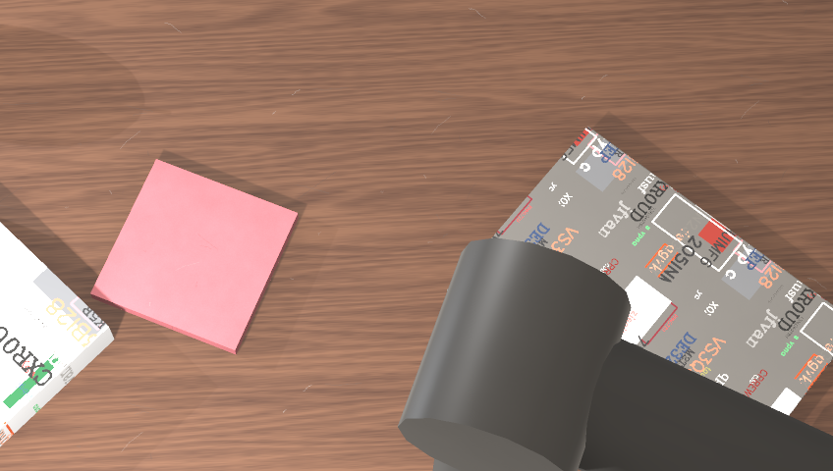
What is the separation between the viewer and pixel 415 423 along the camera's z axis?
27.02 inches

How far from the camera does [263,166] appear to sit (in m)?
1.43

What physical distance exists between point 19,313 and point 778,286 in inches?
20.30

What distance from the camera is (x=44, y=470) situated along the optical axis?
135.4 cm

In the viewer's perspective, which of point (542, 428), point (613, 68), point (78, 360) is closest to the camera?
point (542, 428)

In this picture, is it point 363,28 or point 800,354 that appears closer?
point 800,354

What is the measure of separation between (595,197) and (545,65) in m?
0.11

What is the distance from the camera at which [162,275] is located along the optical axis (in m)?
1.39

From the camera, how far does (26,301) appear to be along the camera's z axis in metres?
1.37

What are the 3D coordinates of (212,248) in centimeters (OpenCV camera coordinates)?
(-14.1, 0.9, 140.0)

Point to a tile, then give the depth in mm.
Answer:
[194,256], 1398 mm

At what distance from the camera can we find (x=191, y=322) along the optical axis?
1381 mm

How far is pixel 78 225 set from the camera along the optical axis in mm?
1417

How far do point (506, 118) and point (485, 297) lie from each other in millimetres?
769

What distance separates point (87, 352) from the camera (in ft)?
4.48

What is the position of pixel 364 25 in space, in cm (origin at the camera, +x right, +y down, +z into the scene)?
(-3.7, -15.3, 147.4)

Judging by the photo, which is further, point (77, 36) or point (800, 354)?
point (77, 36)

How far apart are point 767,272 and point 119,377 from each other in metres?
0.45
